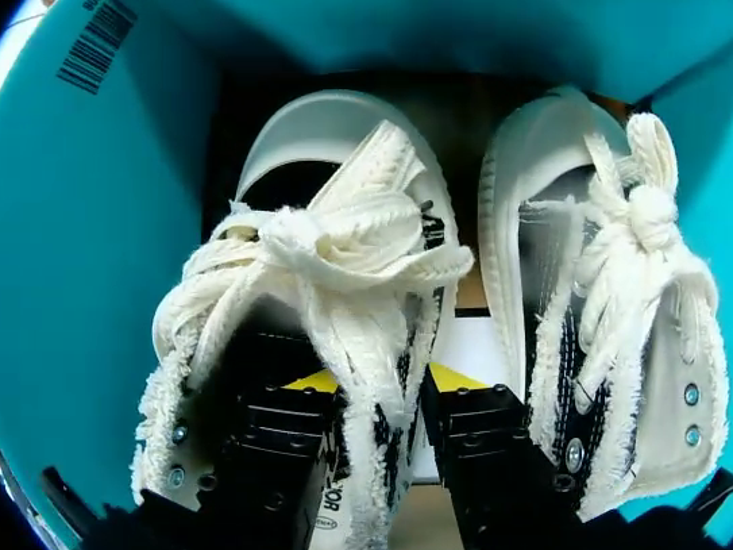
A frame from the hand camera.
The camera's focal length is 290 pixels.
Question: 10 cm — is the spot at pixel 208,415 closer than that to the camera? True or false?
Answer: true

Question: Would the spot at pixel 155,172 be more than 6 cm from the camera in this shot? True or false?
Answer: true

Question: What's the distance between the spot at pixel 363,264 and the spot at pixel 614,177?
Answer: 8.9 cm

